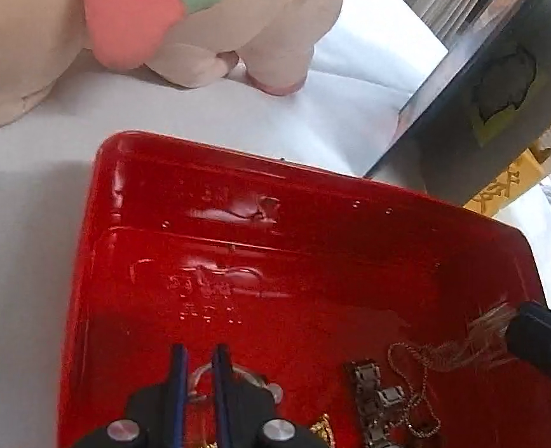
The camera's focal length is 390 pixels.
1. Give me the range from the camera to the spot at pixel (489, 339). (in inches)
8.7 inches
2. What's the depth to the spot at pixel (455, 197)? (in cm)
25.6 centimetres
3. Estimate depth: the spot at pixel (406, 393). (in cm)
19.9 centimetres
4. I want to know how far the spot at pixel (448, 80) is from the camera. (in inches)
8.1 inches
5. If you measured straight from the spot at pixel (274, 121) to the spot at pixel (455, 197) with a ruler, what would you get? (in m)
0.137 metres
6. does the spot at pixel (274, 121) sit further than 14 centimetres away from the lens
Yes
